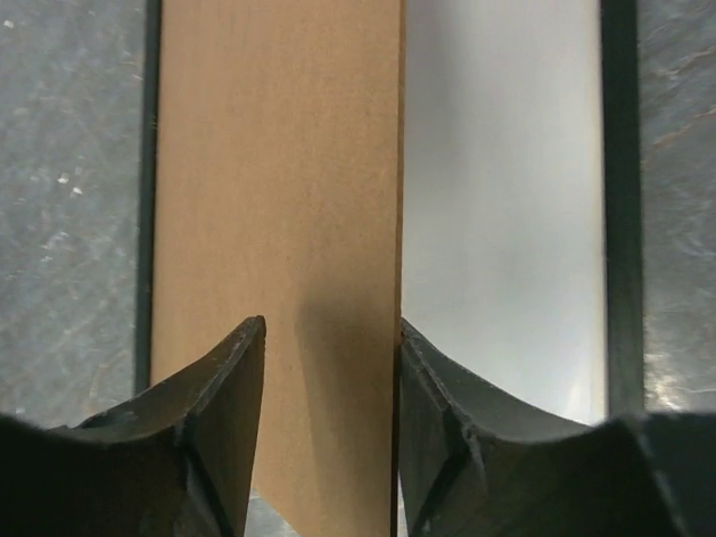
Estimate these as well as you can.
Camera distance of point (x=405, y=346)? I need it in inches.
4.7 inches
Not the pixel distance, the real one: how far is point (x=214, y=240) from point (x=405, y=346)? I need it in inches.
6.8 inches
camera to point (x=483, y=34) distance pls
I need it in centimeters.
28.5 centimeters
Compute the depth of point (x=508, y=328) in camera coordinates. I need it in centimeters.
26.9 centimeters
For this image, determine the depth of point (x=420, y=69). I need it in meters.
0.300 meters
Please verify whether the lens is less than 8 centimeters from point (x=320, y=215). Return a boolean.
false
